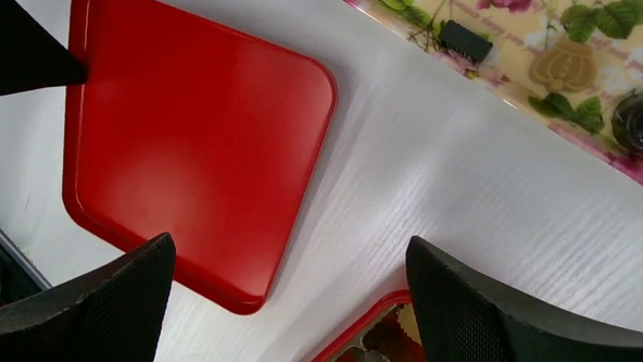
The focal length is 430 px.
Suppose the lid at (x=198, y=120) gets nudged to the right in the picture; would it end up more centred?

yes

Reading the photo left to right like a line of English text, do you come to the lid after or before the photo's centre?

before

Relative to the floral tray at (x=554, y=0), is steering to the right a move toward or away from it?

toward

